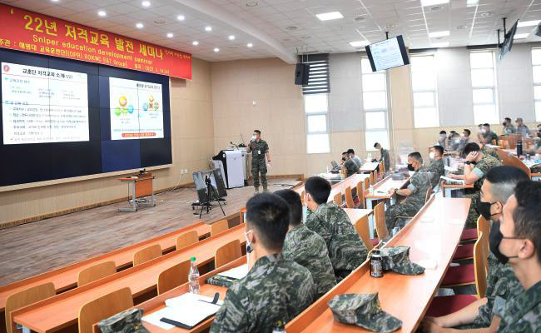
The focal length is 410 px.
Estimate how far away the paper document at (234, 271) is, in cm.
281.6
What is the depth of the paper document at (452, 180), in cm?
631.2
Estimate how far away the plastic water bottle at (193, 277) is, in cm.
259.0
